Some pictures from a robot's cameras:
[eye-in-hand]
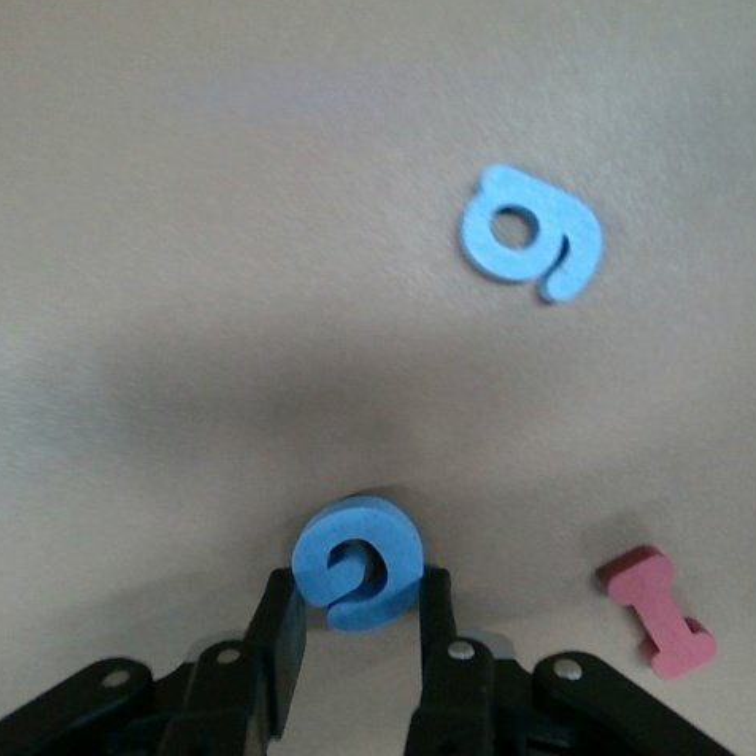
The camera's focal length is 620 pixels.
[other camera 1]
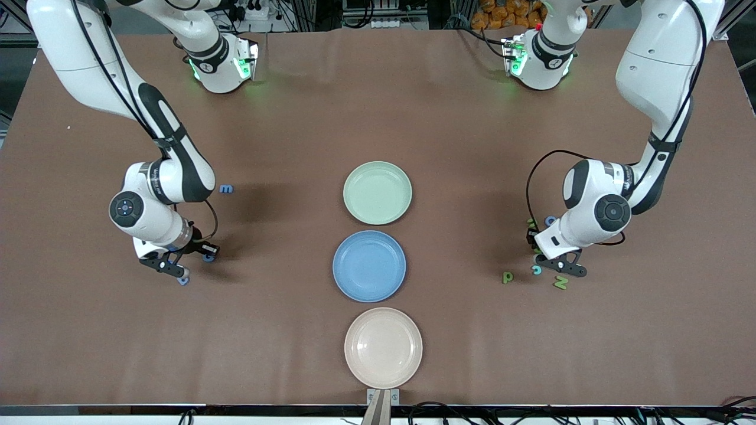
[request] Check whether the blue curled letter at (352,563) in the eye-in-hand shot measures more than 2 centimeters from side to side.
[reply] Yes
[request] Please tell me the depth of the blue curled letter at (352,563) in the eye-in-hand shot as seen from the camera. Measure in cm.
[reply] 14.6 centimeters
